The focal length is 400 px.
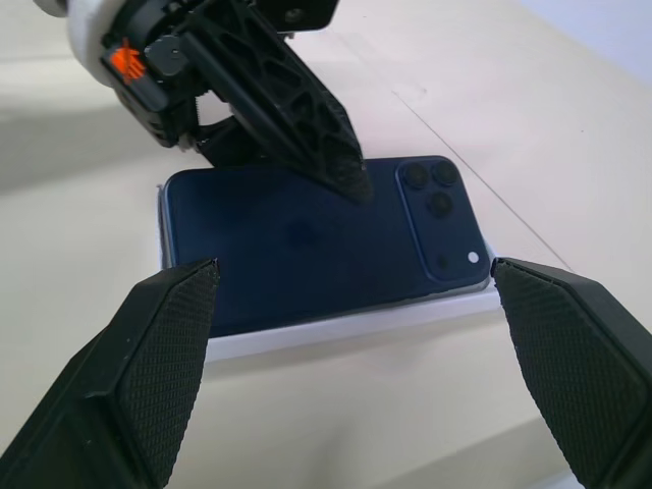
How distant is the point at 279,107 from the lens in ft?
0.384

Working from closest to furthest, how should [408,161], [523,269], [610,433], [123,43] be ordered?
[610,433], [523,269], [123,43], [408,161]

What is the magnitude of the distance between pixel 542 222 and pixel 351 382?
18.7cm

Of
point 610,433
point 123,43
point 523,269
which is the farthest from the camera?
point 123,43

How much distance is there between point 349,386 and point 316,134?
108 mm

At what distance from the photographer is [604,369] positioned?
0.062 metres

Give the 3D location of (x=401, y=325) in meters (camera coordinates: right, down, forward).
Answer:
(0.038, 0.038, 0.189)

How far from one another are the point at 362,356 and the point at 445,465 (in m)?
0.054

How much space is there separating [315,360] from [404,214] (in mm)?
84

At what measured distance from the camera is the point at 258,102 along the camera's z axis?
11.8 cm

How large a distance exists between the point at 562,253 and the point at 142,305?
10.40 inches

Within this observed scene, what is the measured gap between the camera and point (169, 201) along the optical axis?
16.8cm

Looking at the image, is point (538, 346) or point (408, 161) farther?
point (408, 161)

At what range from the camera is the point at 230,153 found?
0.550ft

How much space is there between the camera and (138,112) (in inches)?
5.61

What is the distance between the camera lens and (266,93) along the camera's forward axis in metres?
0.116

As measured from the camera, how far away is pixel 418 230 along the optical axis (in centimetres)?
20.0

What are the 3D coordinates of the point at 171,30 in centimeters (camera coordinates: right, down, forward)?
(-4.6, -6.7, 12.4)

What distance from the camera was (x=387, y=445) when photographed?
0.164m

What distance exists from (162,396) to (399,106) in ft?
1.065

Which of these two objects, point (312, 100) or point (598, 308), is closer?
point (598, 308)

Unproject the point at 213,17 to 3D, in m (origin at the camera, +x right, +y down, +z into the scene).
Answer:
(-0.033, -0.069, 0.121)
